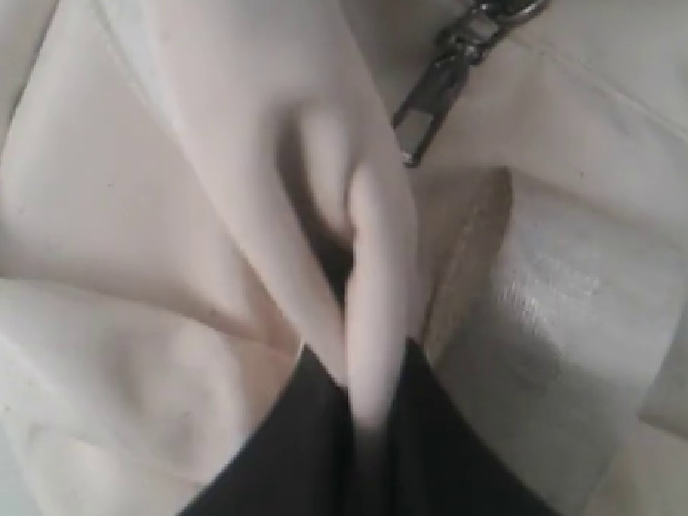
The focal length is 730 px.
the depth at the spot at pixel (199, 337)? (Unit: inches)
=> ~5.6 inches.
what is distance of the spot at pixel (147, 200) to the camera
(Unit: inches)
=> ~5.9 inches.
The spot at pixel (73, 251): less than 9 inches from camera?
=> Yes.
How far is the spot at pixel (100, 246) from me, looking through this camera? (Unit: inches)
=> ~5.9 inches.
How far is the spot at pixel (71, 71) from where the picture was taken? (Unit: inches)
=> ~5.9 inches.
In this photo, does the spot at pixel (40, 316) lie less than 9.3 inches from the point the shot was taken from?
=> Yes.
